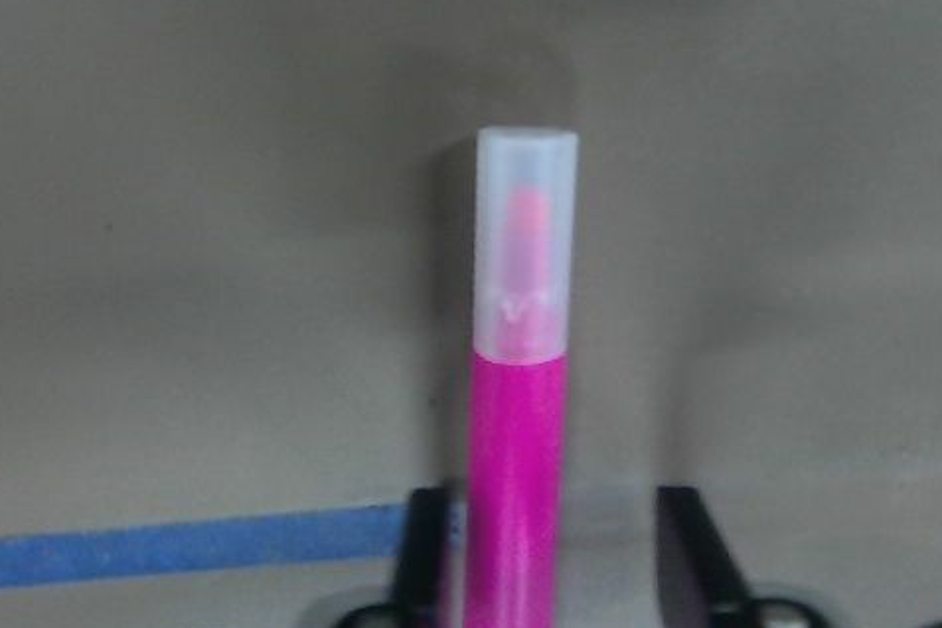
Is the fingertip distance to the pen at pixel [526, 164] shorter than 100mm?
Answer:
yep
